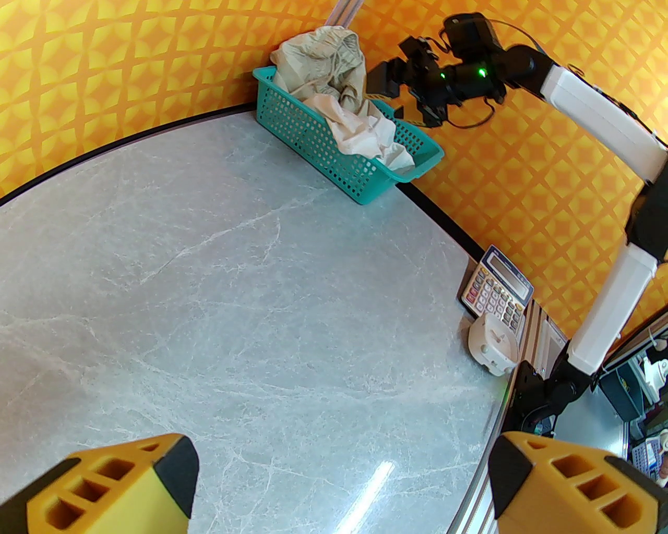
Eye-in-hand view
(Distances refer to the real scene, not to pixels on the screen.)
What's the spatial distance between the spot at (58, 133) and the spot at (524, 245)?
Straight line: 856mm.
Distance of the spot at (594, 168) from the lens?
I'd say 484mm.
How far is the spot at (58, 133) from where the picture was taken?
I'd estimate 328mm.
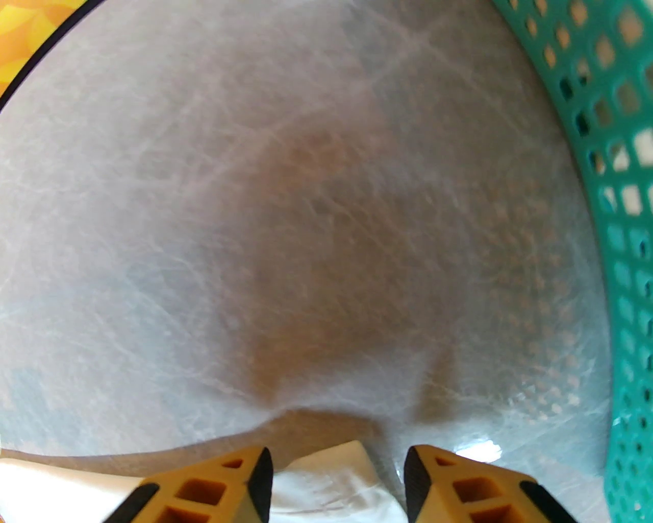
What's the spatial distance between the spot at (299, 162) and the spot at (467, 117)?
Straight line: 51mm.
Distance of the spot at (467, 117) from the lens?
I'd say 85mm.
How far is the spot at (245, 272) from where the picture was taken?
I'd estimate 97mm.
